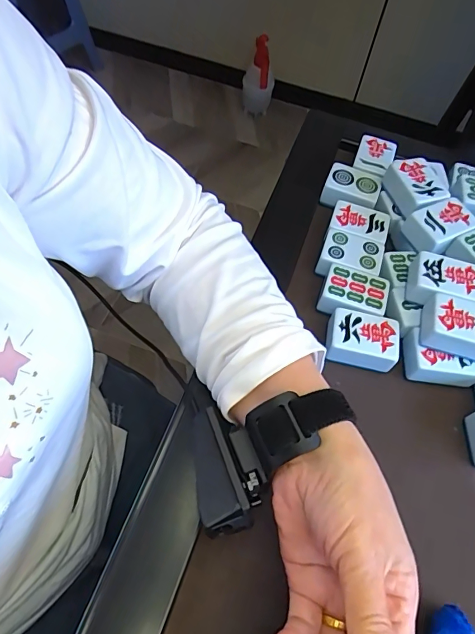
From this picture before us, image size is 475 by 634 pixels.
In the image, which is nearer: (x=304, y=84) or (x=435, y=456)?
(x=435, y=456)

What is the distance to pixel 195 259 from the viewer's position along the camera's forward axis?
301 millimetres

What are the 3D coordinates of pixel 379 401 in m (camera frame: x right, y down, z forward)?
(0.112, 0.067, 0.341)

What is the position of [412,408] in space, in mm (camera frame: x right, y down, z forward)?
(137, 72, 340)

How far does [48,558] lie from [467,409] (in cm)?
35.8

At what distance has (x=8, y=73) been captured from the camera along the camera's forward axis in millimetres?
182

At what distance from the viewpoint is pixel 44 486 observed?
0.913 ft

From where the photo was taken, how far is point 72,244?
0.821ft

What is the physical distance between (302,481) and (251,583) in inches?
3.72

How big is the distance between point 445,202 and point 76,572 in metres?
0.473

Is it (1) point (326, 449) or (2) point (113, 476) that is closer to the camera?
(1) point (326, 449)

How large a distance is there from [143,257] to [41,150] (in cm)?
9.5

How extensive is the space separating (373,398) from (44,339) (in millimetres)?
246

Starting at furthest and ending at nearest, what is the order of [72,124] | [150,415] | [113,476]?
[150,415], [113,476], [72,124]

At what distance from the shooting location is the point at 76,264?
277 mm

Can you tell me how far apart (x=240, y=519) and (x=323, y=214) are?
0.314 m

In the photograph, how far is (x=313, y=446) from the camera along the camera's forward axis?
231 mm

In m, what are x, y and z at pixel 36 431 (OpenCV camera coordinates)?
(-0.107, 0.061, 0.231)

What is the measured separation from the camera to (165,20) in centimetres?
133.4

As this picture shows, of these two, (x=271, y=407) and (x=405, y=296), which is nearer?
(x=271, y=407)

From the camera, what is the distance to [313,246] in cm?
47.9

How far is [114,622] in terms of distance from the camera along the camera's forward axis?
42.3 centimetres

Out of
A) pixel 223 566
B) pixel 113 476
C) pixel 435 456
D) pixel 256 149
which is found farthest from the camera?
pixel 256 149
